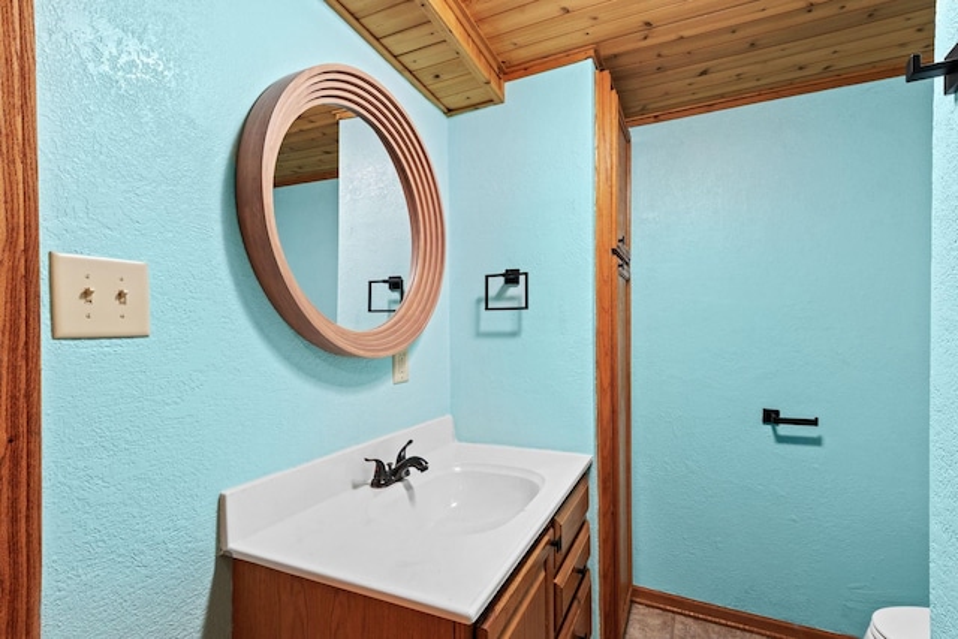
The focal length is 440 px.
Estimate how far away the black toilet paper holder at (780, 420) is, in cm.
177.7
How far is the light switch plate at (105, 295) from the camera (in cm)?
67.0
